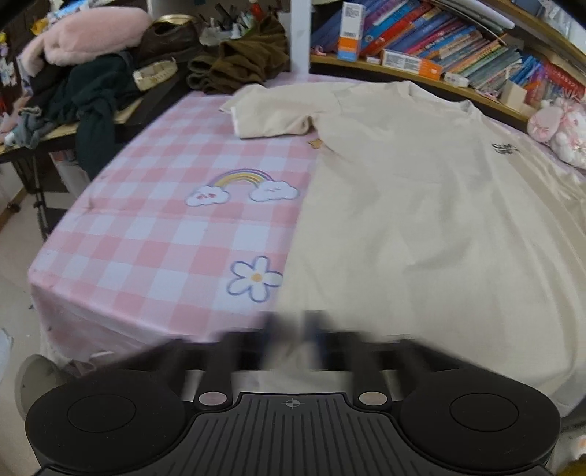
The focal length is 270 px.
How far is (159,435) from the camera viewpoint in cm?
4.5

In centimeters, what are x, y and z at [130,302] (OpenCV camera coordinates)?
(-12.1, 3.7, 17.6)

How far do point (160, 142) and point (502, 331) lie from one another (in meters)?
0.431

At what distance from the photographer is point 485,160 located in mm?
322

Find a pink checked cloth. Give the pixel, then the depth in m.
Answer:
(165, 238), 0.214 m

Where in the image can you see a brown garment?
(242,62)

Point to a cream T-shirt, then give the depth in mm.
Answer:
(420,220), 234 mm

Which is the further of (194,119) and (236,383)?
(194,119)

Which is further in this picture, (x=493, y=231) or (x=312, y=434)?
(x=493, y=231)

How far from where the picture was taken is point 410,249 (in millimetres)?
212

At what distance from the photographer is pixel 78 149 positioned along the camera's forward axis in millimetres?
366

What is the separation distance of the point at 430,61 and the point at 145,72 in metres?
0.620

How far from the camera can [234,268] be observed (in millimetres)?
198

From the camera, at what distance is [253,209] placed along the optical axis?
237 mm

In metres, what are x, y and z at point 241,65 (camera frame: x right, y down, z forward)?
(-0.093, -0.331, 0.395)

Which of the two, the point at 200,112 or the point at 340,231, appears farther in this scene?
the point at 200,112

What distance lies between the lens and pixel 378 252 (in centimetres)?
21.0

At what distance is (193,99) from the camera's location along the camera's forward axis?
0.413 metres

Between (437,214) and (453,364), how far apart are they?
20.4 cm

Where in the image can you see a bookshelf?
(457, 40)

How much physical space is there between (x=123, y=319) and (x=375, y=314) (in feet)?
0.589
